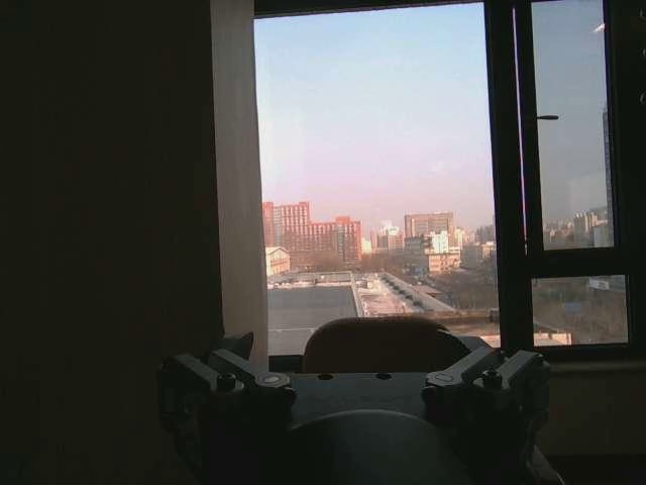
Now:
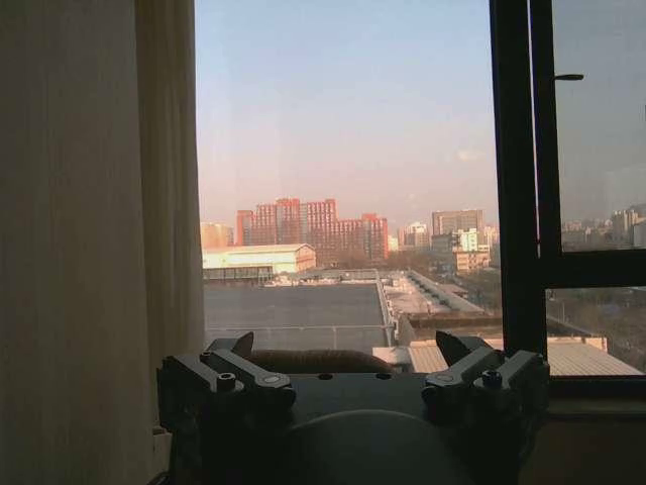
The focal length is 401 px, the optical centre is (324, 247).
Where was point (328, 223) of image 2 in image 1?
[302, 226]
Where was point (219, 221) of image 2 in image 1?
hidden
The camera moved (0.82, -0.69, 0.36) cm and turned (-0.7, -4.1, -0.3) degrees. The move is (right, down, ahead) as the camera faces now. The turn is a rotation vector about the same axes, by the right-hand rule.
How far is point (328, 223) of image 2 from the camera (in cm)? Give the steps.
Same point in image 1: (302, 226)
Lens distortion: small
Corrected for the turn = (302, 226) rotated by (0.7, 4.1, 0.3) degrees = (331, 221)
Parallax in x = 331 - 328 = 3 px, too small to triangulate
Estimated depth ≈ 115.3 cm
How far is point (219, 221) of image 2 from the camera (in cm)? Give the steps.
Same point in image 1: hidden, so can't triangulate
Estimated depth ≈ 115.1 cm
